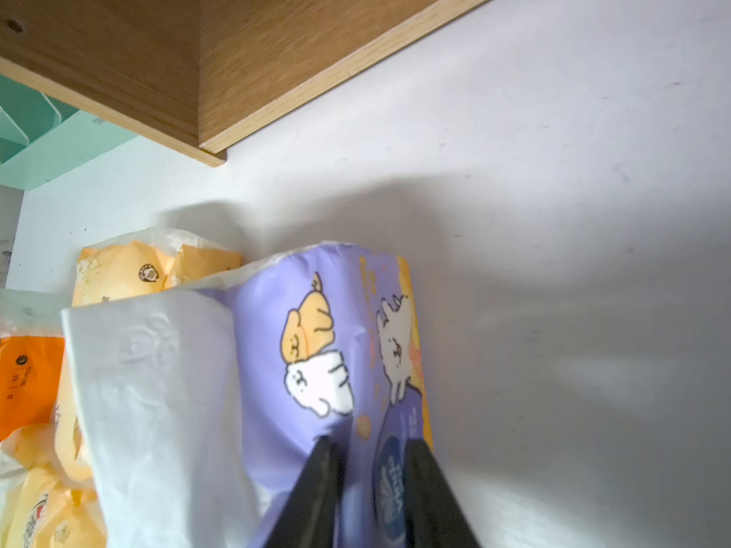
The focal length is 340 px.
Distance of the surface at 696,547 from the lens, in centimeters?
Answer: 9.7 centimeters.
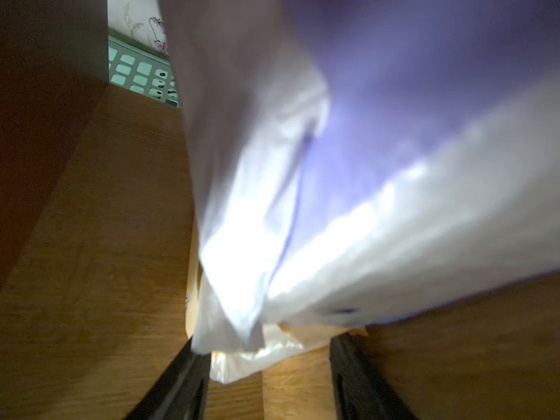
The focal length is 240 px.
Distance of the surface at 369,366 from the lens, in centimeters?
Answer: 7.5 centimeters.
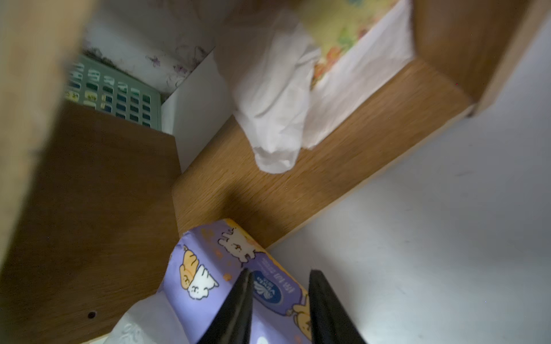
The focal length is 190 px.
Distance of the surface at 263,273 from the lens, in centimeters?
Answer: 13.9 centimeters.
